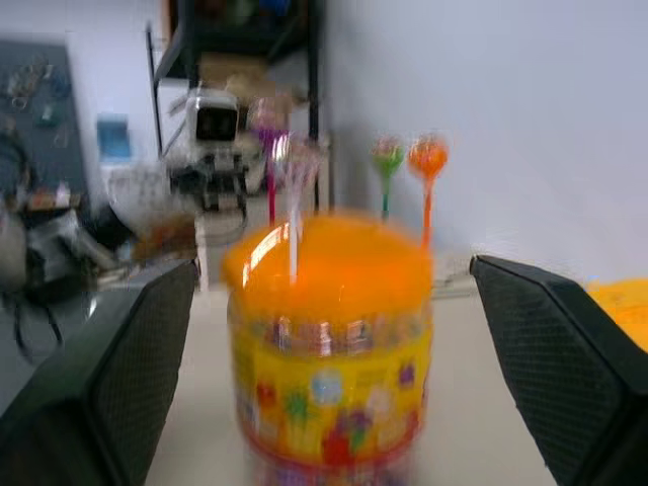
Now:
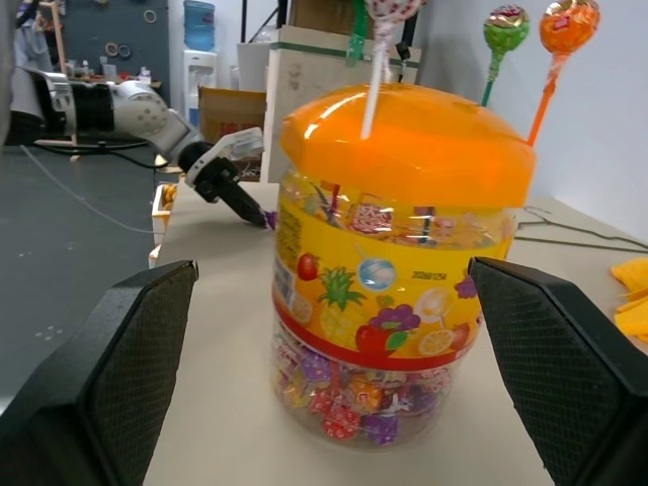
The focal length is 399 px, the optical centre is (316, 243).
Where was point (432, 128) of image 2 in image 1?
[345, 257]
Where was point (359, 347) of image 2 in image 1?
[326, 459]
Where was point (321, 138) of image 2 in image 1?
[255, 282]
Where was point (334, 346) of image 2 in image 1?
[304, 464]
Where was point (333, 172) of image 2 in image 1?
[271, 310]
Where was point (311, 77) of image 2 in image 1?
hidden
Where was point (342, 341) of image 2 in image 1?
[310, 457]
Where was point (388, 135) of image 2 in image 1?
[310, 271]
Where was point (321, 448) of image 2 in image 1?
out of view
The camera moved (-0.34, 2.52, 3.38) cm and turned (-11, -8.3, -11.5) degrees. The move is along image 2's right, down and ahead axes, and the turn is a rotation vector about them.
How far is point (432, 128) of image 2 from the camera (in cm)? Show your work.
In image 1: (345, 257)
Lens distortion: small
With the camera's turn undone = (345, 257) rotated by (11, 8.3, 11.5) degrees = (409, 191)
Disparity in y = 191 - 128 = 63 px
Pixels from centre = 191 - 243 = -52 px
Depth = (focal length * move down - pixels from centre * move ahead) / disparity = (399 * 2.52 - (-52) * 3.38) / 63 = (1005.48 - (-175.76)) / 63 = 1181.24 / 63 = 18.7 cm
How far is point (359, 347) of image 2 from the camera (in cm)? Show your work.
In image 1: (326, 459)
Lens distortion: small
With the camera's turn undone = (326, 459) rotated by (11, 8.3, 11.5) degrees = (348, 373)
Disparity in y = 373 - 347 = 26 px
Pixels from centre = 373 - 243 = 130 px
Depth = (focal length * move down - pixels from centre * move ahead) / disparity = (399 * 2.52 - 130 * 3.38) / 26 = (1005.48 - 439.4) / 26 = 566.08 / 26 = 21.8 cm
